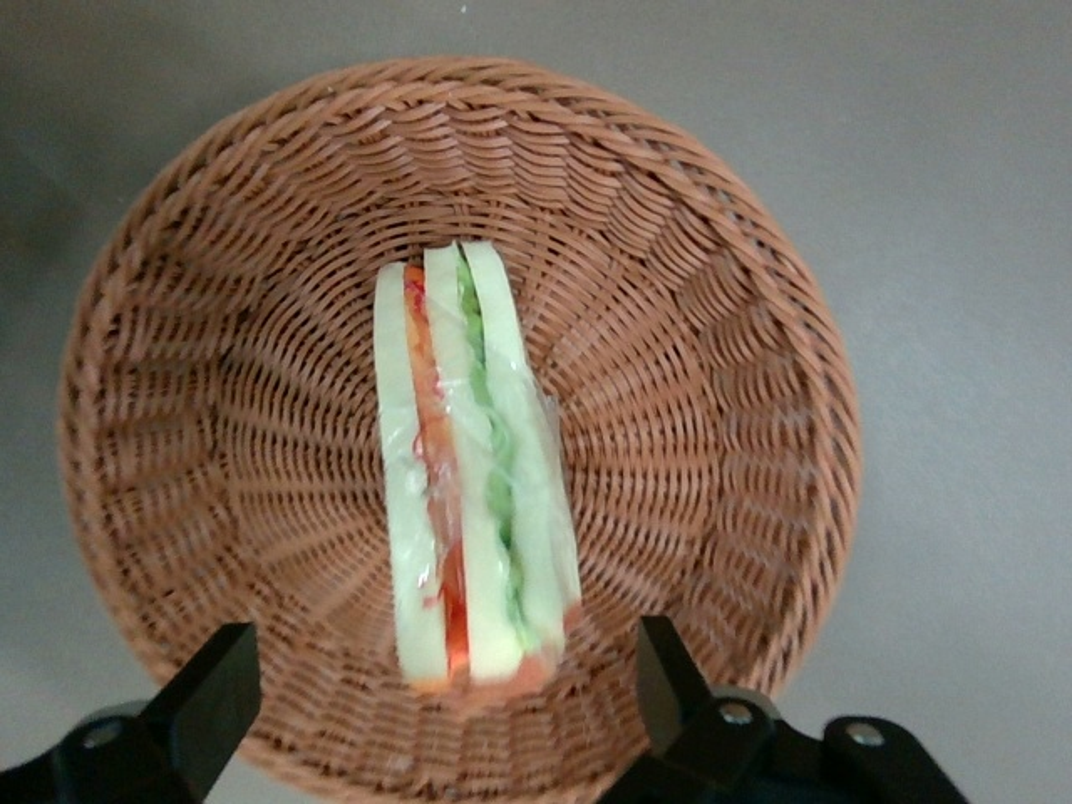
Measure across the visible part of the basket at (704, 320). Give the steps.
Physical span ~ 28.8 cm
Edge pixels: (61, 430), (858, 430)
Apparent span = 858 - 61 = 797 px
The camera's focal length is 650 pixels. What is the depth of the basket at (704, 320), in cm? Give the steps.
Depth = focal length * physical span / apparent span = 650 * 28.8 / 797 = 23.5 cm
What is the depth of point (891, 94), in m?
0.251
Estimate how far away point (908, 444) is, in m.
0.280
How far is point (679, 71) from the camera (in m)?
0.253
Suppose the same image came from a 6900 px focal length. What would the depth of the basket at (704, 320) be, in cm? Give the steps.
Depth = focal length * physical span / apparent span = 6900 * 28.8 / 797 = 249.3 cm
